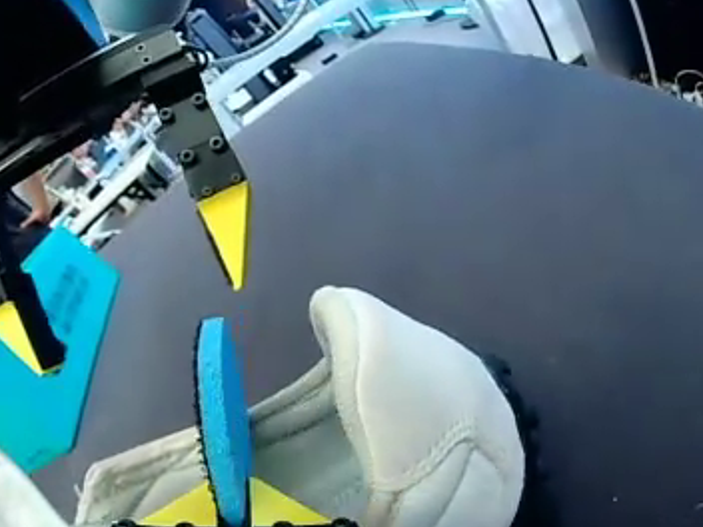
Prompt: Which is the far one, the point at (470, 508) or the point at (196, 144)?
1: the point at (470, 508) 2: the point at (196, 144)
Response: 2

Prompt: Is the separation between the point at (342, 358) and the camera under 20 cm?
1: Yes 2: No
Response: 1

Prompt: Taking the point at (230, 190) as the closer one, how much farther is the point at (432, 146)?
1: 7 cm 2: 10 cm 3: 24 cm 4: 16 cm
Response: 3

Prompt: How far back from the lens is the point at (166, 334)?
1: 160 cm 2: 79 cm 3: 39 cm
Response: 3

